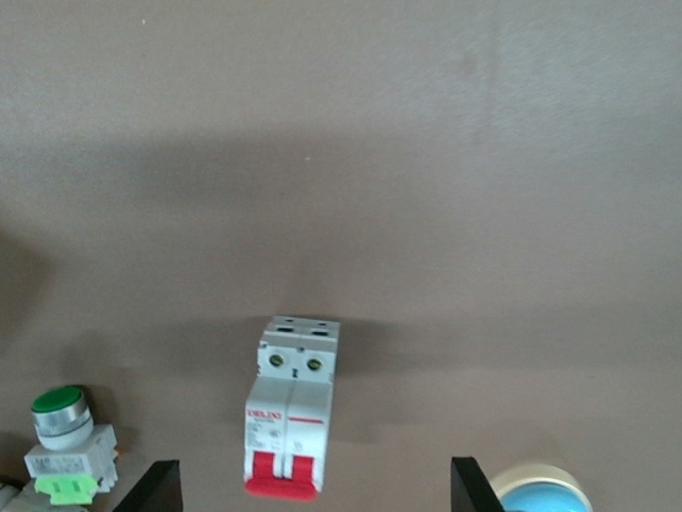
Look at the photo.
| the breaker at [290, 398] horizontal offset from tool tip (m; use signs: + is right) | -0.014 |
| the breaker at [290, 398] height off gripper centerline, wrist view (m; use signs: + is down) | -0.008 |
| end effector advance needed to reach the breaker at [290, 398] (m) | 0.051 |
